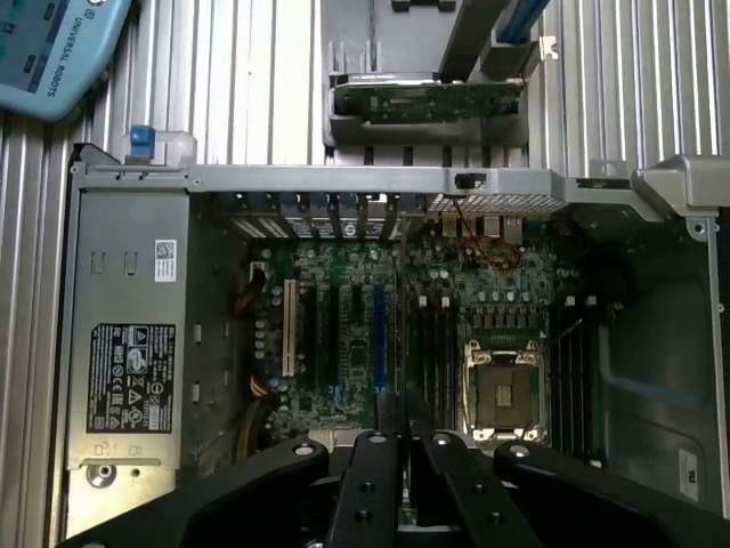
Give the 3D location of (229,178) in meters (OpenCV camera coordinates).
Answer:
(-0.081, -0.061, 0.270)

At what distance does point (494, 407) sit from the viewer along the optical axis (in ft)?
1.350

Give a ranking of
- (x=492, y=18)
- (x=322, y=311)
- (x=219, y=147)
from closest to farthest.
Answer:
(x=492, y=18), (x=322, y=311), (x=219, y=147)

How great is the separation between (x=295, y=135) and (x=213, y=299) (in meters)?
0.206

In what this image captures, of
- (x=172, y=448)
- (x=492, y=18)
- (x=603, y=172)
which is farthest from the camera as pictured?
(x=492, y=18)

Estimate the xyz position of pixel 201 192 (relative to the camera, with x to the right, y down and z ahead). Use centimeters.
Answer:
(-9.9, -5.3, 27.2)

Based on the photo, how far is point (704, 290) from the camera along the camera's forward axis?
281 mm

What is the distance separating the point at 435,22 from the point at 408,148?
0.134m

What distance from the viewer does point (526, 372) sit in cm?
41.5

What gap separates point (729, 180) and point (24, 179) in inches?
23.00

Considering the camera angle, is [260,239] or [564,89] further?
[564,89]

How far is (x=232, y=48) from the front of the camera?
0.454m

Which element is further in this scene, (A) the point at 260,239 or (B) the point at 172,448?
(A) the point at 260,239

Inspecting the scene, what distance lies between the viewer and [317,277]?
1.378 feet

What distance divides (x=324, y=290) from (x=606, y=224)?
0.794 feet

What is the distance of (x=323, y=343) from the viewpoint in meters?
0.414

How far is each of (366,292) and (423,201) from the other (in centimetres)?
13.0

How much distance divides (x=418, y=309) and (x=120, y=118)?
350mm

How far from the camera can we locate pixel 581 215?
363 mm

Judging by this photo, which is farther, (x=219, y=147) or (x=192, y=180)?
(x=219, y=147)

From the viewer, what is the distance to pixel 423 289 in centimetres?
42.1

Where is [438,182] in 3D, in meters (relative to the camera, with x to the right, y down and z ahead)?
(0.045, -0.059, 0.275)

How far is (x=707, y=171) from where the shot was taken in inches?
11.07
